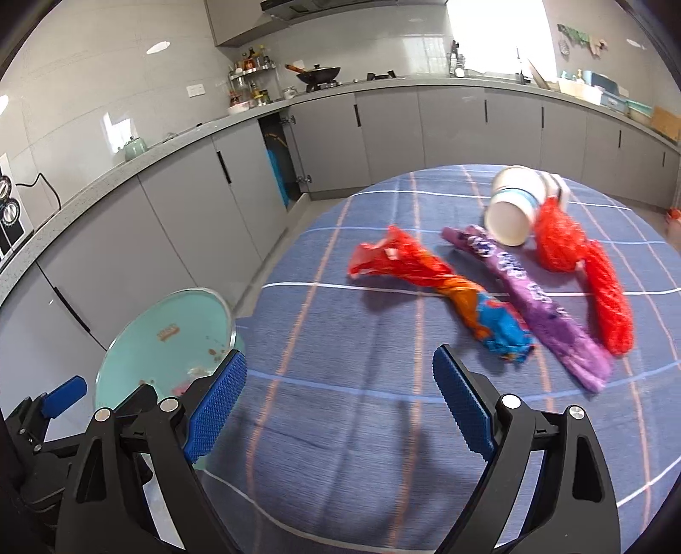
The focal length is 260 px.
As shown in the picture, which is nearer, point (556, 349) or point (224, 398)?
point (224, 398)

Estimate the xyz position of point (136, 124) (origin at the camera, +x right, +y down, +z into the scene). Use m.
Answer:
(-1.077, -0.837, 0.910)

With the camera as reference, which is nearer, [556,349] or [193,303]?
[556,349]

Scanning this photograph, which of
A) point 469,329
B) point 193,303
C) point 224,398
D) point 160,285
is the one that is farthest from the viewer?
point 160,285

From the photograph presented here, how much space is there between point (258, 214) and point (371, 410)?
1226 millimetres

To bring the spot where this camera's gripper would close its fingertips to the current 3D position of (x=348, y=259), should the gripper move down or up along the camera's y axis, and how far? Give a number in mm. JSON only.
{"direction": "up", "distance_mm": 56}

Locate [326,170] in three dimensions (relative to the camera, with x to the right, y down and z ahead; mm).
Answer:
(-74, -758, 1708)

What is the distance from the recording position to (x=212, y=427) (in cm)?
7.4

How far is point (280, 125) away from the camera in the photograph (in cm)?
153.8

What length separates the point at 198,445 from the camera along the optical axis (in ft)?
0.200

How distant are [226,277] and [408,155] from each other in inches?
51.88

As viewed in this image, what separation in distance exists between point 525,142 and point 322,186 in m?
1.480

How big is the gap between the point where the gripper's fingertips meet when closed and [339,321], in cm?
6.6

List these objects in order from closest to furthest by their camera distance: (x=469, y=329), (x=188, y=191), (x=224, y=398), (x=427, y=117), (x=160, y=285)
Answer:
(x=224, y=398)
(x=469, y=329)
(x=160, y=285)
(x=188, y=191)
(x=427, y=117)

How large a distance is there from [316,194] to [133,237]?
1.445m

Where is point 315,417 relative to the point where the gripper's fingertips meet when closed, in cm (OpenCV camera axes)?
(-1.4, 4.3, 0.9)

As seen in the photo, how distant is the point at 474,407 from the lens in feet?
0.229

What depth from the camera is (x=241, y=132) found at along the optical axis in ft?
3.361

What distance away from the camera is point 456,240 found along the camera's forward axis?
0.718 feet

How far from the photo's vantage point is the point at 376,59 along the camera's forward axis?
58.83 inches

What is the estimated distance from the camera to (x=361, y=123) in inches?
56.63

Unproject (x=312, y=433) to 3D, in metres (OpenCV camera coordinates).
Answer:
(-0.014, 0.087, 0.131)

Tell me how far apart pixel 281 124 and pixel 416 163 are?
3.091 feet

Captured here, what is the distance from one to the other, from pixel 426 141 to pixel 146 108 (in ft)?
5.598

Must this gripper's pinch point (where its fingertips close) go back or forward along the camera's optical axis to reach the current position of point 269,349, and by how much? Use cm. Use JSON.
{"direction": "forward", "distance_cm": 5.4}

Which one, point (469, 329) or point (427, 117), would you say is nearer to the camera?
point (469, 329)

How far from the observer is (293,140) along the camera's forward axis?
5.218 feet
